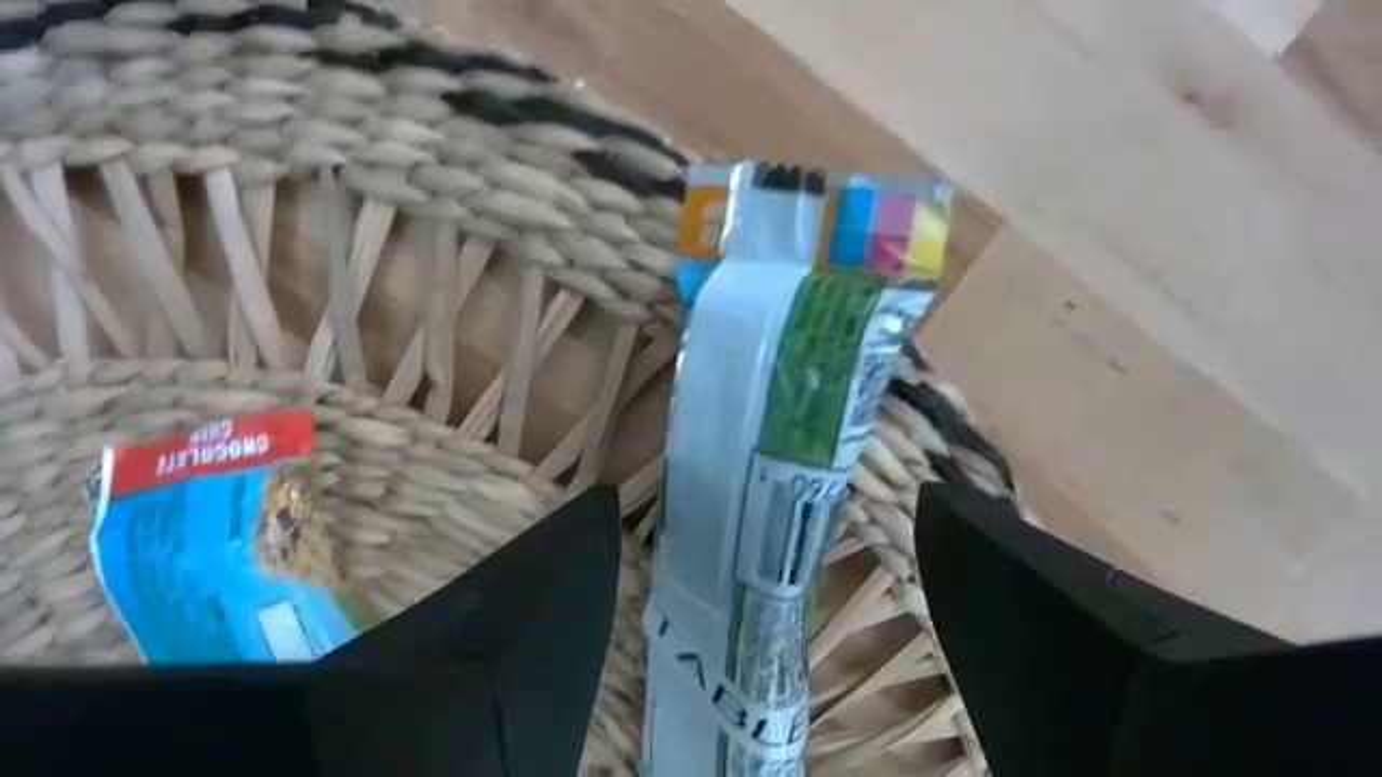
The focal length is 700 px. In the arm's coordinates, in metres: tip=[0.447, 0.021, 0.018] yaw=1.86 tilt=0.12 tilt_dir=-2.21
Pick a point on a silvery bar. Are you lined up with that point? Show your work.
Silvery bar: pixel (769, 467)
Going straight down, the gripper lands at: (767, 508)
Gap right in the picture ~ 0.000 m
Gap up in the picture ~ 0.011 m
Picture right, in the arm's axes = (cos(yaw), sin(yaw)) = (cos(1.86), sin(1.86)) = (-0.285, 0.958)
Picture up, in the arm's axes = (-sin(yaw), cos(yaw)) = (-0.958, -0.285)
Move = gap right * picture right + gap up * picture up = 0.000 * (-0.285, 0.958) + 0.011 * (-0.958, -0.285) = (-0.011, -0.003) m
Goal = tip + move = (0.447, 0.021) + (-0.011, -0.003) = (0.436, 0.018) m
Length of the move = sqrt((-0.011)**2 + (-0.003)**2) = 0.011 m
Lined up (within 0.02 m)? 0.011 < 0.02, so yes
